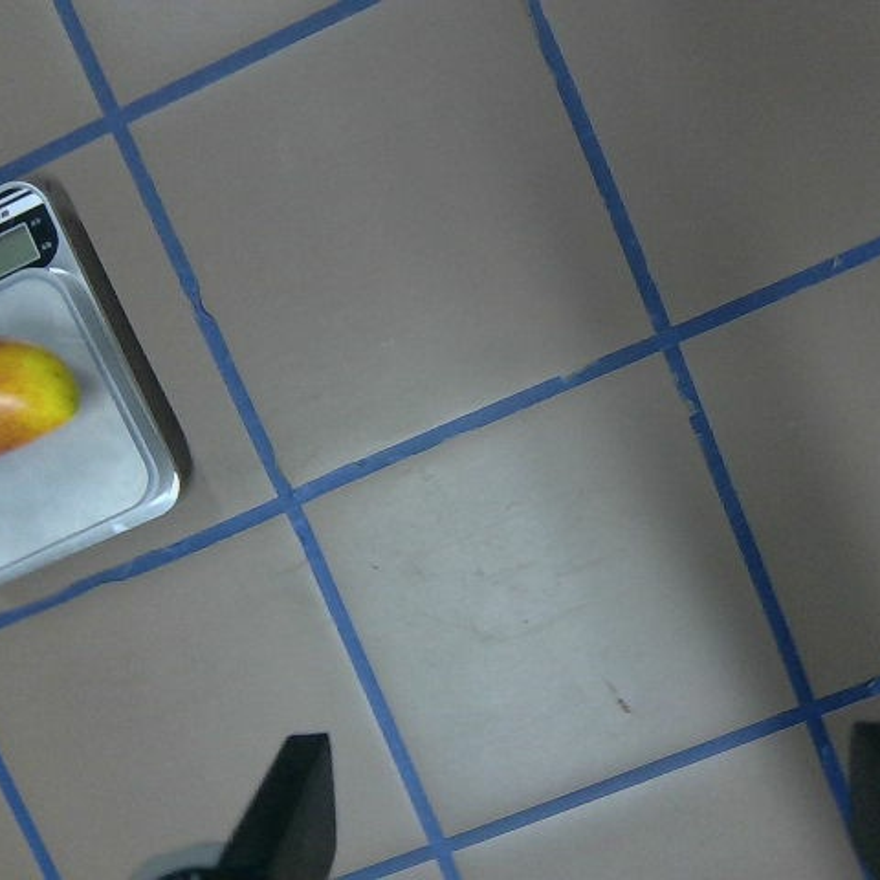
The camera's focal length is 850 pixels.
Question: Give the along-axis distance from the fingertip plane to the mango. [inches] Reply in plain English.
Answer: Along the gripper's pointing direction, the mango lies ahead of the fingertips by 10.4 inches.

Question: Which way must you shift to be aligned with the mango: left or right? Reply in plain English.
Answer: To line up with the mango, the gripper must shift left.

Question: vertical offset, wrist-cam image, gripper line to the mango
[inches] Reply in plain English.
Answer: Viewed through the wrist-mounted camera, the mango is displaced vertically from the gripper's boresight by 2.1 inches up.

